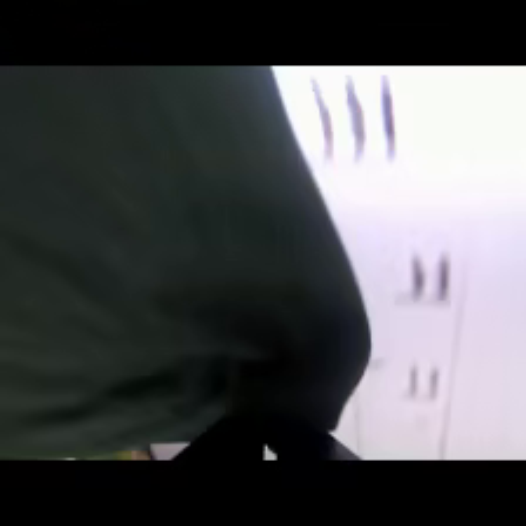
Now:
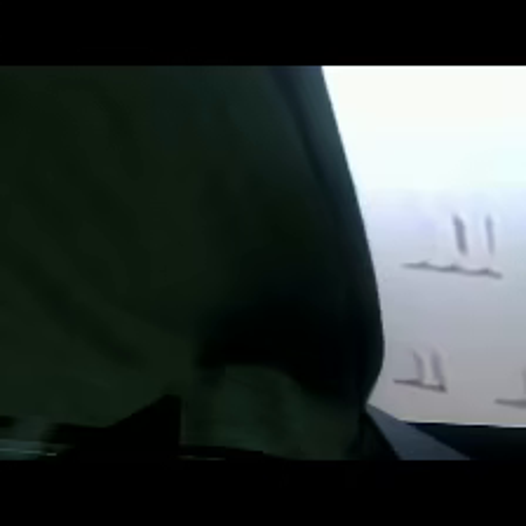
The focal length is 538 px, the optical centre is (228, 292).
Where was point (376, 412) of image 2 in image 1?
on the gripper
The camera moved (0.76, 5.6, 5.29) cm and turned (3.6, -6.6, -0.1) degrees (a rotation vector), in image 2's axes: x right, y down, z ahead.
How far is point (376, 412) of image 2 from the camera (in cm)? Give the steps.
Match in image 1: it moves with the camera, so can't triangulate
Estimated depth: about 14.5 cm
